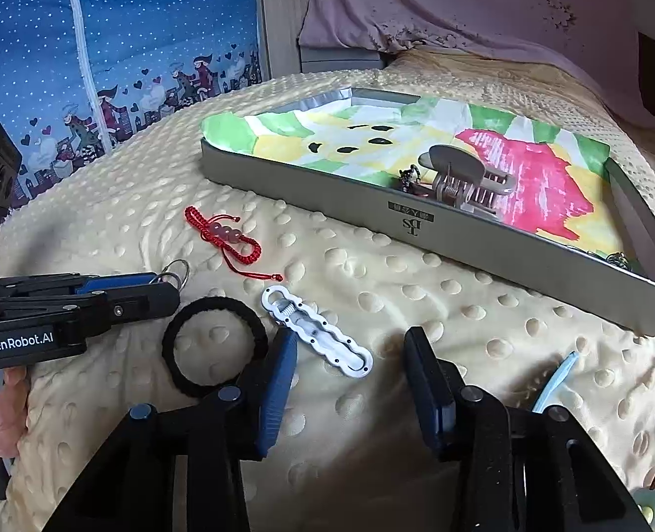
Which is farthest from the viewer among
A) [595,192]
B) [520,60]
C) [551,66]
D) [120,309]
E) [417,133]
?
[520,60]

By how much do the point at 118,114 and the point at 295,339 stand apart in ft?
2.957

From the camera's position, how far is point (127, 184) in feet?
0.807

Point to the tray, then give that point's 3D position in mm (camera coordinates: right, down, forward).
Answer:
[444,241], at (56, -12, 140)

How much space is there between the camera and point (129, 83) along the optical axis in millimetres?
625

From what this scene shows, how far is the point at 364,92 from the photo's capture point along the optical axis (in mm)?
352

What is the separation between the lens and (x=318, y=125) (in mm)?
314

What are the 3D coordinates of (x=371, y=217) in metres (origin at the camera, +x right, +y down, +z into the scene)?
(0.023, -0.025, 0.158)

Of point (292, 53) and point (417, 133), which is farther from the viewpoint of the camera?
point (292, 53)

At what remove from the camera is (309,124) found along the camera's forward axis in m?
0.311

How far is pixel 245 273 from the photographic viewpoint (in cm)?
14.9

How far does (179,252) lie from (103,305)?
66 millimetres

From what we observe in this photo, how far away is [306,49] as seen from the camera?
119.9cm

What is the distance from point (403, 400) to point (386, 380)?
0.010 m

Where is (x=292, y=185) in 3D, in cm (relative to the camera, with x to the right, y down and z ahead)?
(-2.1, -4.8, 17.6)

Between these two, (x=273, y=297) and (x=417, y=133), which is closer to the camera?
(x=273, y=297)

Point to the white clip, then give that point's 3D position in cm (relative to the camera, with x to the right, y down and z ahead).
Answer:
(316, 333), at (-0.4, 2.7, 12.2)

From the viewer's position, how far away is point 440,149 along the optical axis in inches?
5.79

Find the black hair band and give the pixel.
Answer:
[214, 345]

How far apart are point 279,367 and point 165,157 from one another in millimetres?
289
